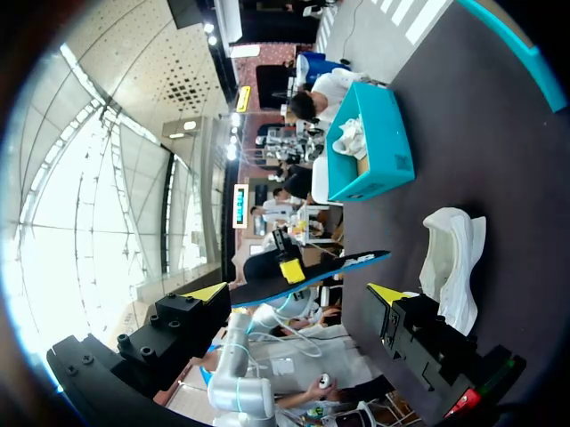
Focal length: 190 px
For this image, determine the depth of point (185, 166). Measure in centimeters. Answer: 550.5 cm
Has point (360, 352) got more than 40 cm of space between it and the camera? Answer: yes
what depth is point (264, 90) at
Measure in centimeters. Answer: 525.1 cm
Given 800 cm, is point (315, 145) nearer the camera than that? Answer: yes
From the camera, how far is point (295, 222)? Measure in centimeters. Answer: 315.6 cm
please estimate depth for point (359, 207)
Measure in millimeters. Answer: 779 mm
